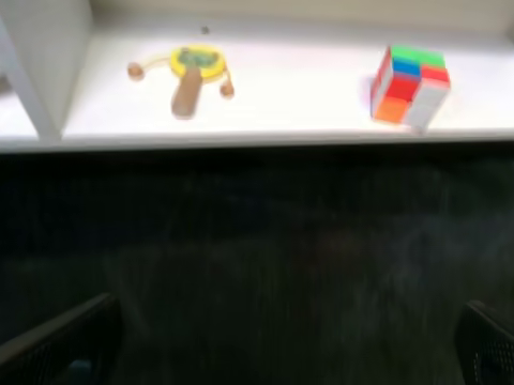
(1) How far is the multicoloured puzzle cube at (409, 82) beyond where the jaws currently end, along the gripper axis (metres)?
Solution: 0.214 metres
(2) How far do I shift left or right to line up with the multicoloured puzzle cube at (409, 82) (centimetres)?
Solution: right 9.0 centimetres
